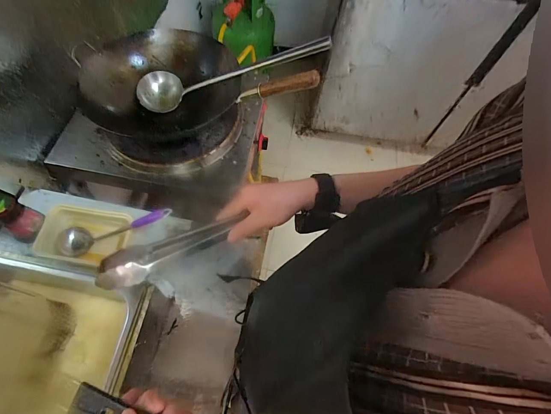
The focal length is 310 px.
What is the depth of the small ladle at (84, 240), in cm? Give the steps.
Endpoints: (58, 235), (172, 212)
True size ≈ 25.1 cm
Apparent size = sqrt((172 - 58)^2 + (235 - 212)^2) = 116 px
Depth = focal length * true size / apparent size = 310 * 25.1 / 116 = 67.1 cm
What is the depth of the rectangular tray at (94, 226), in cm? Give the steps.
Endpoints: (40, 229), (128, 242)
True size ≈ 19.7 cm
Apparent size = sqrt((128 - 40)^2 + (242 - 229)^2) = 89 px
Depth = focal length * true size / apparent size = 310 * 19.7 / 89 = 68.6 cm
